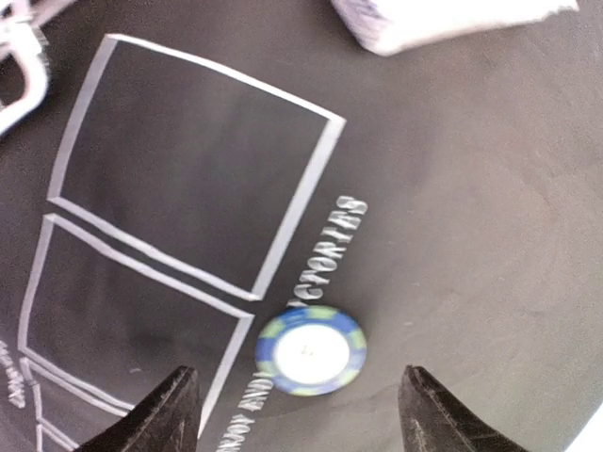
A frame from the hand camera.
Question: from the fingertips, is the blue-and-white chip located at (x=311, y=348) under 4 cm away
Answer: Yep

